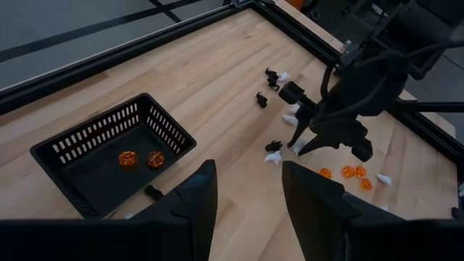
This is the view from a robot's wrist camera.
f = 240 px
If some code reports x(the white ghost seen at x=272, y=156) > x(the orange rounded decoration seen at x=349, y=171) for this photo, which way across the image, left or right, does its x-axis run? left
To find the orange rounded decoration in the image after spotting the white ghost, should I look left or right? right
